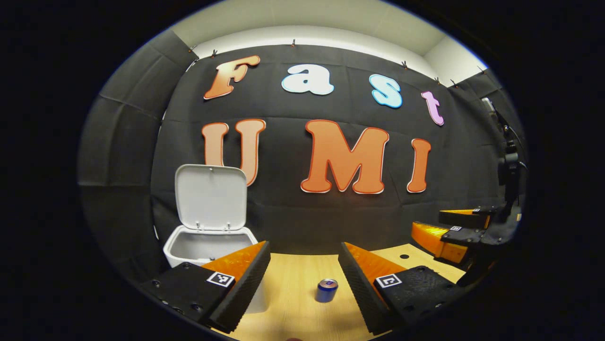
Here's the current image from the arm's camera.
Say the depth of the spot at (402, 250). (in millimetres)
639
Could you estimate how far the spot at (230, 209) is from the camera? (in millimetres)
405
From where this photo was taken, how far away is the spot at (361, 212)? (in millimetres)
618
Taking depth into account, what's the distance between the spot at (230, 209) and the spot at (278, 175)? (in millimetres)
252
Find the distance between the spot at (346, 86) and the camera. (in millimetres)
591
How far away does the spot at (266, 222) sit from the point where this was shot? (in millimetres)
619
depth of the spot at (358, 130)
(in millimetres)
585
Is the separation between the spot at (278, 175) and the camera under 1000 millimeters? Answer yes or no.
Yes
